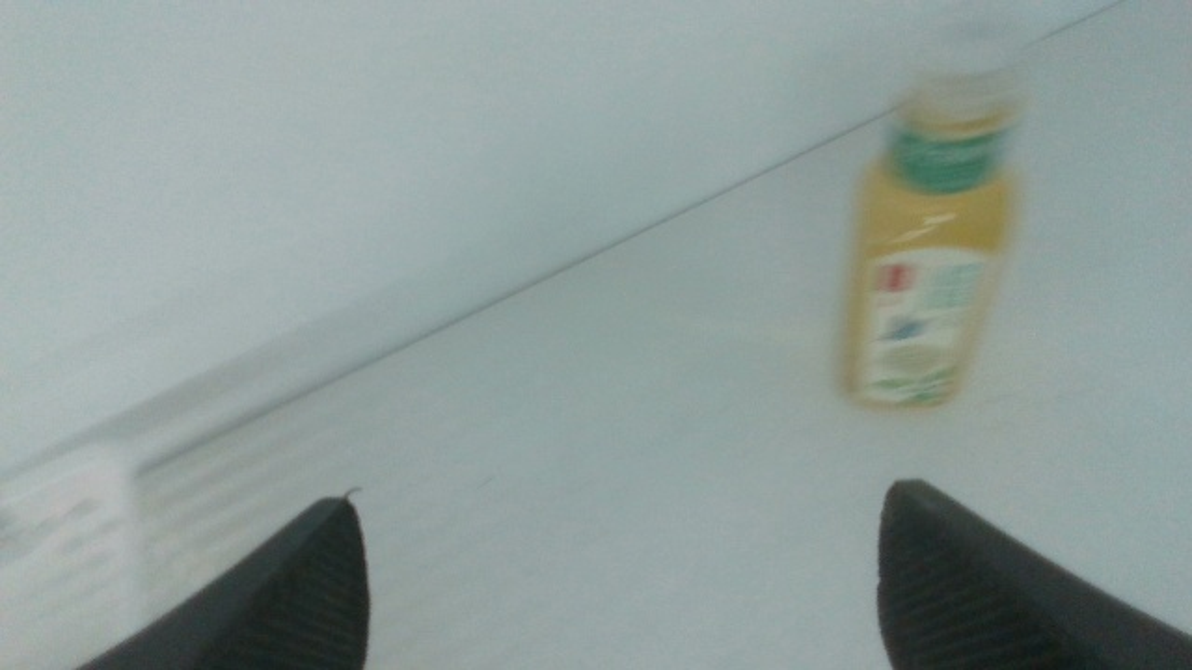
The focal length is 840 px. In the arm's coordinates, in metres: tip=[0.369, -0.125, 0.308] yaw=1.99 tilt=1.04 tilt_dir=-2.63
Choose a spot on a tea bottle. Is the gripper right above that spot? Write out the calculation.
Tea bottle: pixel (928, 280)
Going straight down, the gripper lands: below the picture
Gap right in the picture ≈ 0.105 m
Gap up in the picture ≈ 0.177 m
Picture right, in the arm's axes = (cos(yaw), sin(yaw)) = (cos(1.99), sin(1.99)) = (-0.407, 0.913)
Picture up, in the arm's axes = (-sin(yaw), cos(yaw)) = (-0.913, -0.407)
Move = gap right × picture right + gap up × picture up = 0.105 × (-0.407, 0.913) + 0.177 × (-0.913, -0.407) = (-0.204, 0.024) m
New position = tip + move = (0.369, -0.125) + (-0.204, 0.024) = (0.165, -0.101) m
Length of the move = √((-0.204)² + 0.024²) = 0.205 m
Lined up (within 0.02 m)? 0.205 ≥ 0.02, so no
